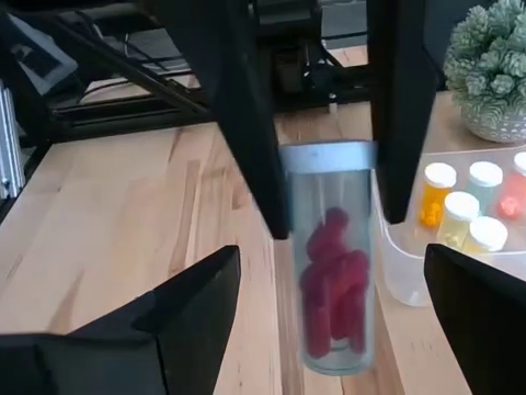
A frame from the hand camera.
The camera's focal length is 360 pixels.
Estimate the straight-line distance from the gripper tips to the green plant. I need it in millimeters. Just the number.
339
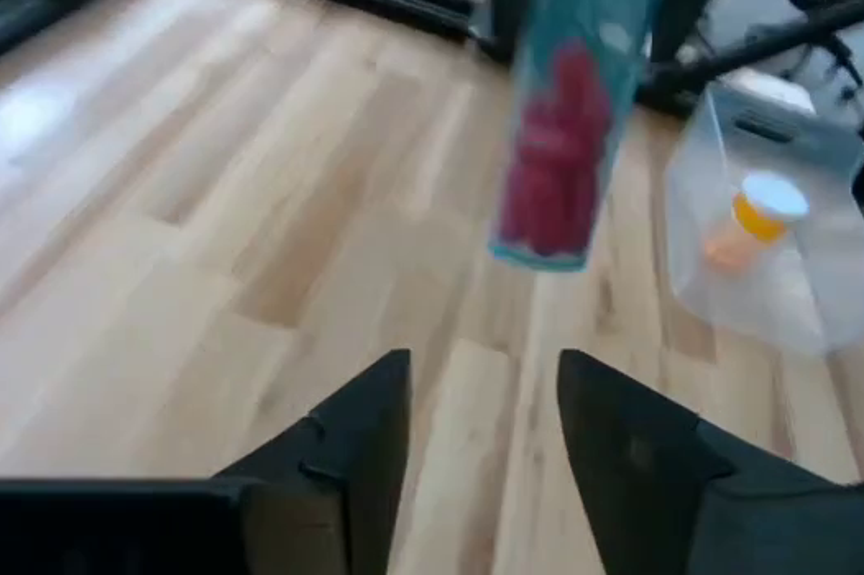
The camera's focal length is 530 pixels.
Estimate the straight-line distance from the gripper tips to the yellow-orange bottle. I need it in millimeters. Just the number.
341
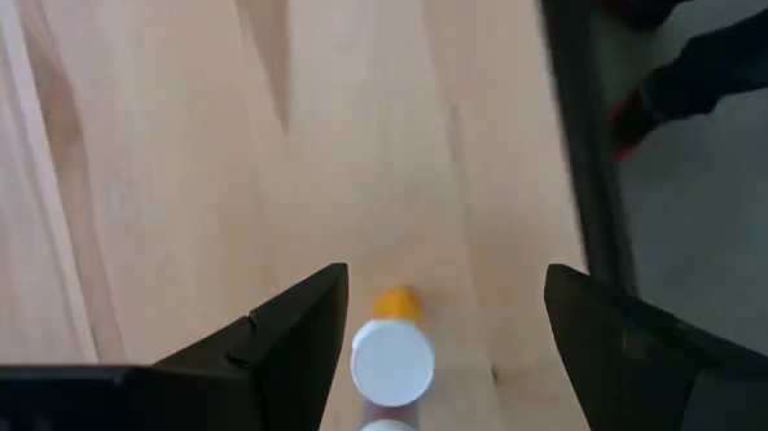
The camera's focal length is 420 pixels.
Estimate the straight-line distance from the gripper tips to the white cap at (393, 355). I need it in millimeters. Just the number.
41
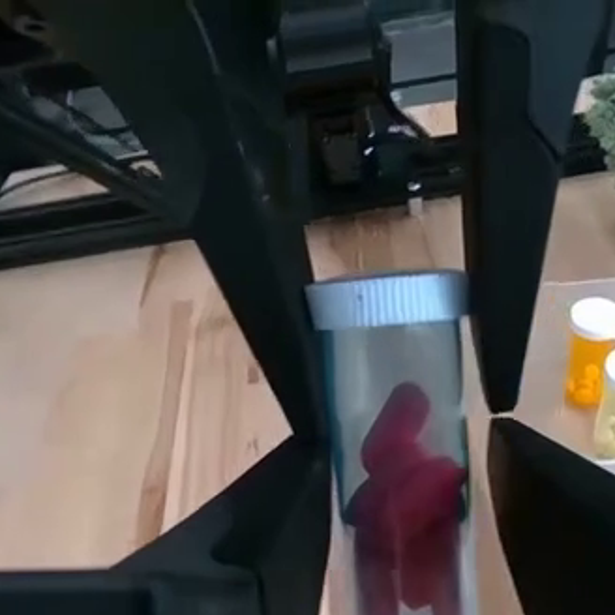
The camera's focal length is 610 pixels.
Estimate the straight-line distance from the gripper tips to the pale blue-white ribbed cap. I need it in millimeters. Just the number.
34
